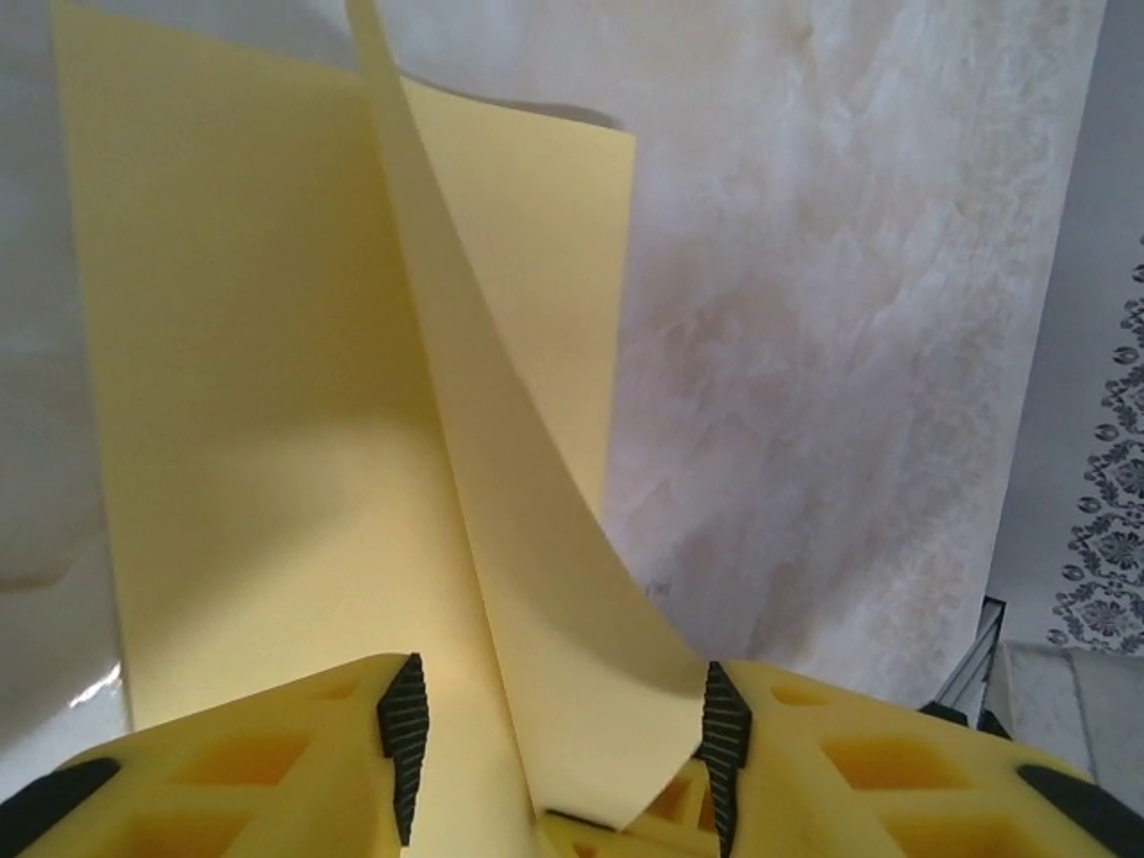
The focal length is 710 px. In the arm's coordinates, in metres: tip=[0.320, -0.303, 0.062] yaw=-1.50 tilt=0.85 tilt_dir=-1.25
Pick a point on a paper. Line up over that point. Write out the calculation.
Paper: pixel (288, 526)
Going straight down, the gripper lands at: (373, 583)
Offset right in the image ≈ -0.014 m
Offset up in the image ≈ 0.014 m
Image right, in the arm's axes = (cos(yaw), sin(yaw)) = (cos(-1.50), sin(-1.50)) = (0.071, -0.997)
Image up, in the arm's axes = (-sin(yaw), cos(yaw)) = (0.997, 0.071)
Move = offset right · image right + offset up · image up = -0.014 · (0.071, -0.997) + 0.014 · (0.997, 0.071) = (0.013, 0.015) m
Target = tip + move = (0.320, -0.303) + (0.013, 0.015) = (0.333, -0.288) m
Distance to move = √(0.013² + 0.015²) = 0.01985 m
Lined up already (within 0.02 m)? 0.01985 < 0.02, so yes
